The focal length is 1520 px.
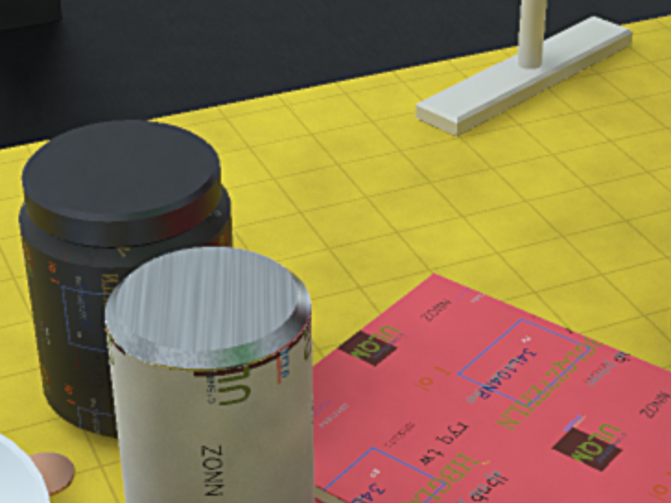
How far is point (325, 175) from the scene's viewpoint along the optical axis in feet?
2.595

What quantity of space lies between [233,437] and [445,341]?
19.4 cm

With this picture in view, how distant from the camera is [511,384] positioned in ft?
2.064

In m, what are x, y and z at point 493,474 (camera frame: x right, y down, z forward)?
(0.061, 0.086, 0.582)

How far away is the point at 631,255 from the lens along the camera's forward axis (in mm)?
727

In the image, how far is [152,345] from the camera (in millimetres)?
466

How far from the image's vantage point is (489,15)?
2669 millimetres

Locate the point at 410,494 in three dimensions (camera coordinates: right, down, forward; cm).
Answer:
(2.8, 9.2, 57.3)

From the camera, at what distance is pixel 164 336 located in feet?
1.538

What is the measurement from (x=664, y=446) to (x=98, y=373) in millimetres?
224

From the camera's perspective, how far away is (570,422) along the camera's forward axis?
0.608m

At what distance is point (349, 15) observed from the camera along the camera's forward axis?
2.671 meters
